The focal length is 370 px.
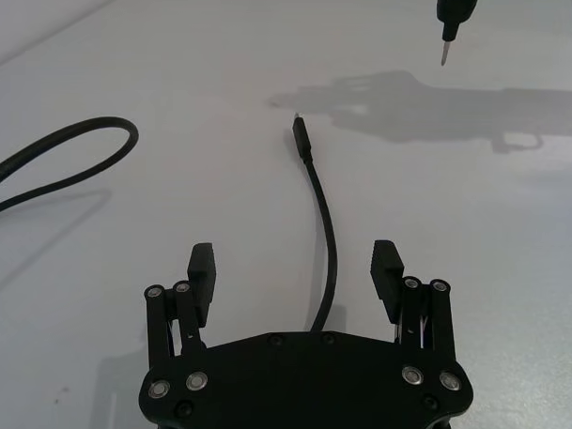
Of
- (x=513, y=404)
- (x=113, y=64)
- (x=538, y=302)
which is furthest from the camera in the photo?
(x=113, y=64)

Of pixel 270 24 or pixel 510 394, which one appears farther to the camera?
pixel 270 24

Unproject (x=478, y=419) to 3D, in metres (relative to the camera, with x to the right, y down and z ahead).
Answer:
(0.082, 0.087, 0.156)

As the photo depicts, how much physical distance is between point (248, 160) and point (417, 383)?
0.194m

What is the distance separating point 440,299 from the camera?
13.9 centimetres

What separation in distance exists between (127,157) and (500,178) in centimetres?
25.7

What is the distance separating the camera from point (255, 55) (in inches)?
14.10

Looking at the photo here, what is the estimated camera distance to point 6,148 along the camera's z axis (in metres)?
0.268

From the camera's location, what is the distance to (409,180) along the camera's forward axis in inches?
9.69

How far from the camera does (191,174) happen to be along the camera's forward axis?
0.827 ft

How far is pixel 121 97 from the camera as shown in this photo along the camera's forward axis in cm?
31.5

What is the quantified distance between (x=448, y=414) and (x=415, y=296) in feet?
0.185

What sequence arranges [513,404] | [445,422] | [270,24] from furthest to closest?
1. [270,24]
2. [513,404]
3. [445,422]

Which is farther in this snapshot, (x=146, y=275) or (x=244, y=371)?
(x=146, y=275)

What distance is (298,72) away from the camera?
33.6cm

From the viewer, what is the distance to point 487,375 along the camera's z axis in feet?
0.549

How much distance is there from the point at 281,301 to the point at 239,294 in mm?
23

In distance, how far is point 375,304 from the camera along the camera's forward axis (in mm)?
189

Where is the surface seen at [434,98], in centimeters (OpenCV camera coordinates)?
(12.2, -9.6, 30.6)

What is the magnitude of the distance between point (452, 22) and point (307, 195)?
160 mm

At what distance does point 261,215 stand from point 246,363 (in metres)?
0.133

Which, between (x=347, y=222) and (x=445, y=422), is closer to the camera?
(x=445, y=422)

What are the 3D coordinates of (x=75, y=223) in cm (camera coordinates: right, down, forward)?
(-12.8, 0.6, 22.2)
